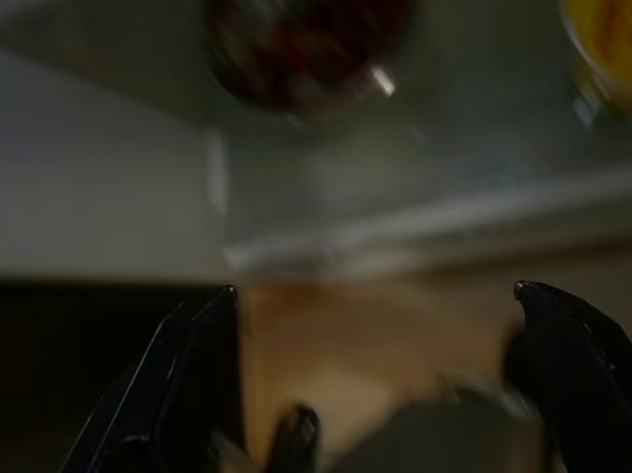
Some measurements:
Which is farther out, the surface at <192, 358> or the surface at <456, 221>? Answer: The surface at <456, 221>
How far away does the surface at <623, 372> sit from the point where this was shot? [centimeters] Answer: 7.5 centimetres
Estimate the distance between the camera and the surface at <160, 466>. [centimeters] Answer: 7.1 centimetres
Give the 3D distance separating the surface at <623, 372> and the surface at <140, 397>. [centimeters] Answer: 7.5 centimetres
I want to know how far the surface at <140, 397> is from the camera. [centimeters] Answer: 7.4 centimetres
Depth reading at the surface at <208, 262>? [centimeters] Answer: 44.7 centimetres
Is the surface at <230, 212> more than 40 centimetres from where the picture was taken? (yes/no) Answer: Yes
